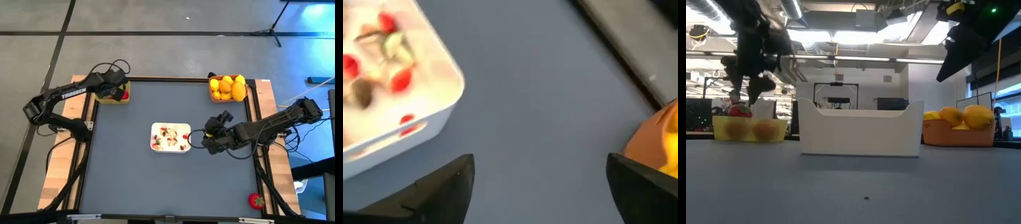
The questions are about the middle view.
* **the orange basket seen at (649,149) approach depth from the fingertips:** 146 millimetres
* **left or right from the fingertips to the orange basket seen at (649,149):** right
